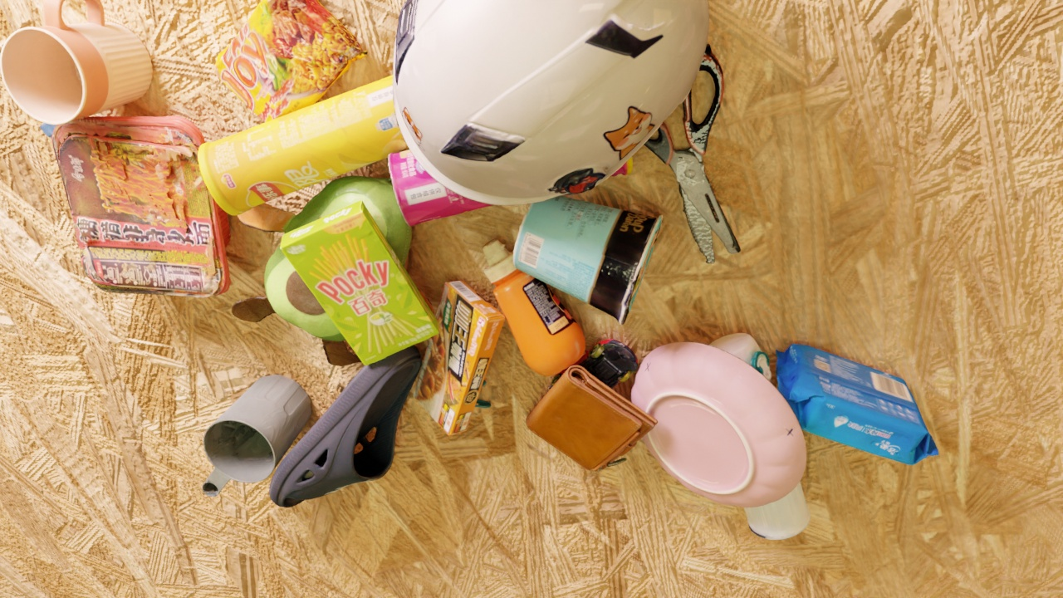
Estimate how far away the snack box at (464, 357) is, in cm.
81.2
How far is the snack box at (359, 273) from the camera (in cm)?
72.9
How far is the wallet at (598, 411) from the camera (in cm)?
80.5
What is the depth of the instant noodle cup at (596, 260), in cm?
72.6
